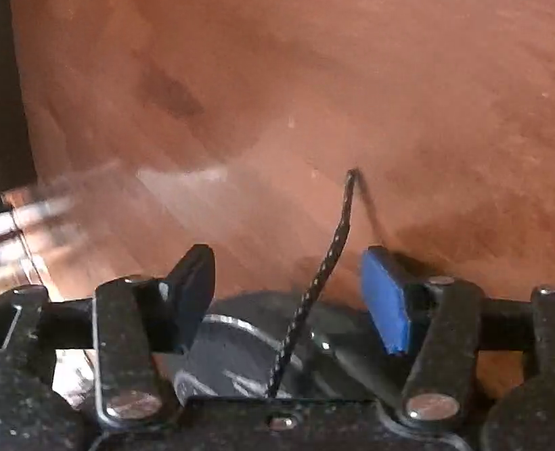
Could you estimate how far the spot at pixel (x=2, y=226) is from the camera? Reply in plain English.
The depth is 131.6 cm.
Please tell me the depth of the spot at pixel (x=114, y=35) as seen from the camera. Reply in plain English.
I'd say 28.8 cm.
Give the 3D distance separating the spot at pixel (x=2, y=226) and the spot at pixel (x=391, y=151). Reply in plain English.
About 143.2 cm, straight-line.
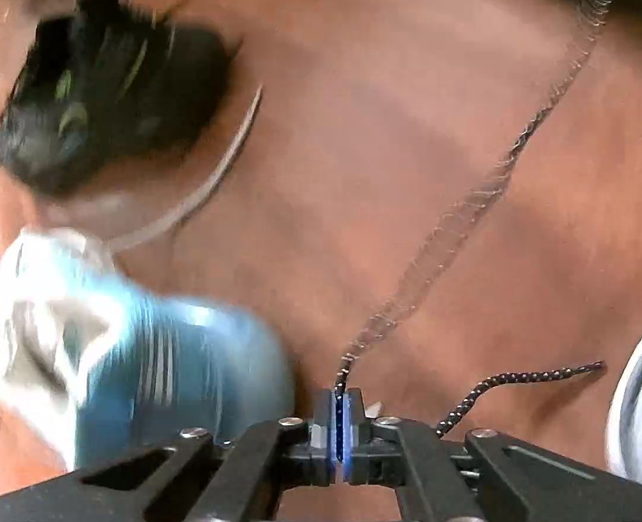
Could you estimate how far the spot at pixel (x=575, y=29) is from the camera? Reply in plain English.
The depth is 19.2 cm.
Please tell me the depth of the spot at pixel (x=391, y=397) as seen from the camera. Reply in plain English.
I'd say 19.7 cm.
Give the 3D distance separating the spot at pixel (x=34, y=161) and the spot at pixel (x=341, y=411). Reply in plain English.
About 32.1 cm, straight-line.
